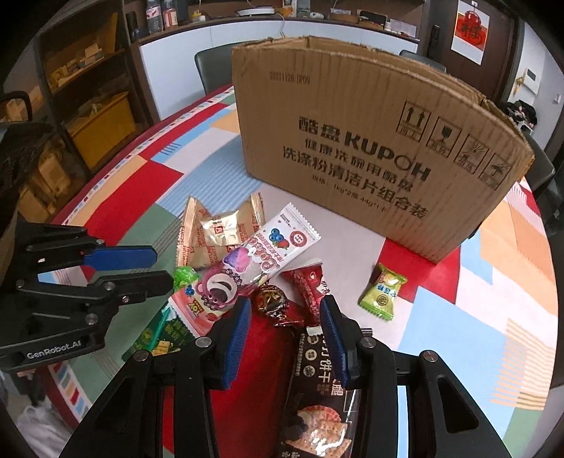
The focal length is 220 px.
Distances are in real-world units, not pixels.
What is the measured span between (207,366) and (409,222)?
17.2 cm

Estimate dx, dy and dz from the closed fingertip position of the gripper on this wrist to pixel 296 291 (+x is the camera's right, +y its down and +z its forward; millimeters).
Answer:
(8, 2, 39)

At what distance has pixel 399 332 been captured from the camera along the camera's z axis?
5.82 inches

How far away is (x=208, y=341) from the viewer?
76mm

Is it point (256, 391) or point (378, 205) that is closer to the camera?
point (256, 391)

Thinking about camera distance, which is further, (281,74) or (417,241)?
(417,241)

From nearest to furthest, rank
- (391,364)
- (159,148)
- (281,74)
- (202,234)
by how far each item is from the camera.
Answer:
(391,364)
(281,74)
(202,234)
(159,148)

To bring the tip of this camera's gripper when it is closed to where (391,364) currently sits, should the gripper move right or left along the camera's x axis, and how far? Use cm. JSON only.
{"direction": "right", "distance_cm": 3.7}

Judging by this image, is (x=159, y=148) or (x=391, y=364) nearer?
(x=391, y=364)

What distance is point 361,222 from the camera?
0.20 m

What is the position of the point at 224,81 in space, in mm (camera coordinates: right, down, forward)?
(-231, -613, 635)

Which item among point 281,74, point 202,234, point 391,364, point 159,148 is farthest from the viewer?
point 159,148

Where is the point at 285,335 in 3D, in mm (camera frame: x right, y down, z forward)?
(0, 69, 150)

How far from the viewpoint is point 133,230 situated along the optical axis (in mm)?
204

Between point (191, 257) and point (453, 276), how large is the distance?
0.813ft

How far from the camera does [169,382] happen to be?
6.1 cm

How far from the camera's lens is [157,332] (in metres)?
0.14

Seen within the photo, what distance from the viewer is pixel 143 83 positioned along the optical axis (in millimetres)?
591

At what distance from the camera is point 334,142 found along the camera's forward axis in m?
0.14

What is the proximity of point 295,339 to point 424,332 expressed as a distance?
11.1 cm

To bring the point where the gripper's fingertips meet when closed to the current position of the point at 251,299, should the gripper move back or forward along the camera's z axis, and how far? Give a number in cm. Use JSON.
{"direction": "forward", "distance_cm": 3.0}

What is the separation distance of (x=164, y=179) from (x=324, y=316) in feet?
0.85

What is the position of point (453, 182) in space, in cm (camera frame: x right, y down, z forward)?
(11.0, -4.0, 10.8)

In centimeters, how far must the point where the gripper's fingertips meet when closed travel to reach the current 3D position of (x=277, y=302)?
1.8

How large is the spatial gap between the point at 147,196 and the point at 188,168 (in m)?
0.07

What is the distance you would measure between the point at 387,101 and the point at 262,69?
90 millimetres

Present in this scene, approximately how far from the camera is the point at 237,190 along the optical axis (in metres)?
0.23
